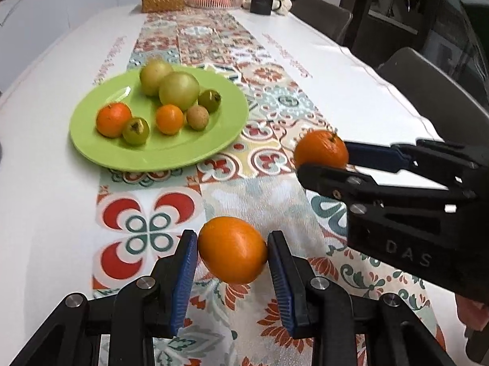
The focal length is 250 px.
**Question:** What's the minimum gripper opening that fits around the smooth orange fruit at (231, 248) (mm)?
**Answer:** approx. 36 mm

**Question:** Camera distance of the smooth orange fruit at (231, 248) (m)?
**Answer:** approx. 0.108 m

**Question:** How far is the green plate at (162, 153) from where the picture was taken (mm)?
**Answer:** approx. 234 mm

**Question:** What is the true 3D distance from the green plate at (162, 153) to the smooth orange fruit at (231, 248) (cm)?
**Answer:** approx. 15.3 cm

